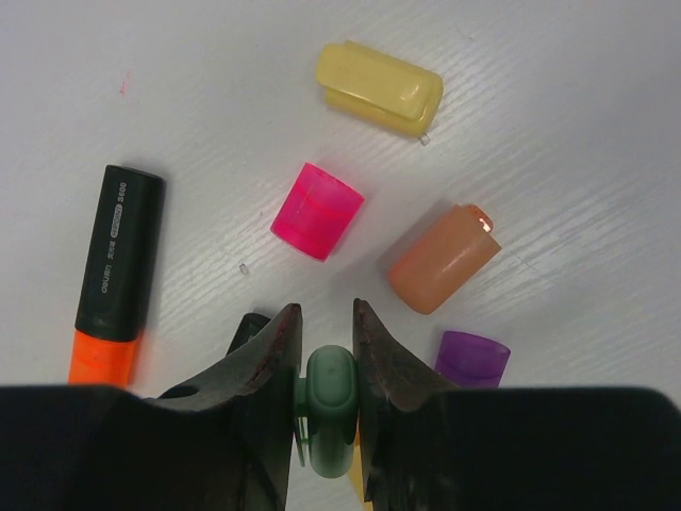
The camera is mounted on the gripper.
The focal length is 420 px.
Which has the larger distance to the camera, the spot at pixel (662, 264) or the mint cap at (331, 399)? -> the spot at pixel (662, 264)
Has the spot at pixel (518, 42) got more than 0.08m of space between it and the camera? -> yep
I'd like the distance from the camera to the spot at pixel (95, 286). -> 0.176m
